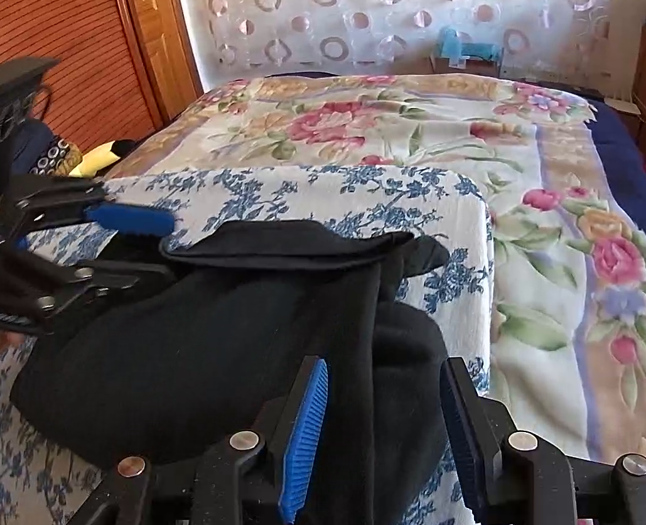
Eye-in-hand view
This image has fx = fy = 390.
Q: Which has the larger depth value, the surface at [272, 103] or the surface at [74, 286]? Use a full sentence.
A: Of the surface at [272, 103] and the surface at [74, 286], the one sitting further away is the surface at [272, 103].
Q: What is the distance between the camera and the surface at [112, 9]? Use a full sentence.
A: Measured from the camera, the surface at [112, 9] is 0.987 m away.
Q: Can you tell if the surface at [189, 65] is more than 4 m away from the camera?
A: no
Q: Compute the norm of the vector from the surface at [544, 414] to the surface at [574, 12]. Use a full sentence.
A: Measured point to point, the surface at [544, 414] and the surface at [574, 12] are 1.696 m apart.
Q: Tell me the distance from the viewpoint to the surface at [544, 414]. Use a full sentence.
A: From where the picture was taken, the surface at [544, 414] is about 0.349 m away.
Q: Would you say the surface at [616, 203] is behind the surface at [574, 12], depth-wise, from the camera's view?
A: no
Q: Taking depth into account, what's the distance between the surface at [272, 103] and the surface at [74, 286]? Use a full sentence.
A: Going straight from the surface at [272, 103] to the surface at [74, 286] covers 1.088 m.
